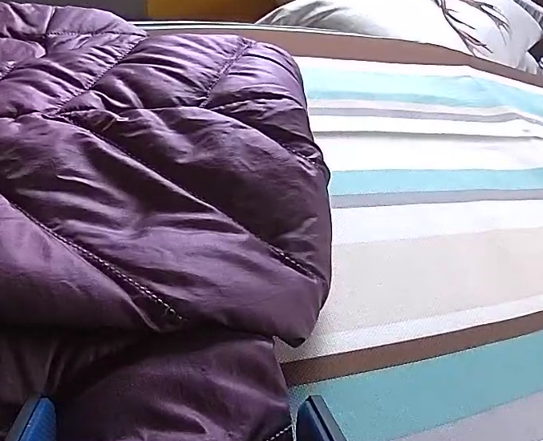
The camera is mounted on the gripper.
Question: what depth is the surface at (176,394) at
Answer: 9.7 centimetres.

Question: Can you tell me which is farther away, the striped bedspread at (537,260) or the surface at (456,171)?
Answer: The surface at (456,171).

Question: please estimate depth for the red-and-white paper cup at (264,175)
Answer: The camera can't see the red-and-white paper cup from here.

Question: What distance is the surface at (164,158) from the camera at?
Answer: 13.2 centimetres.

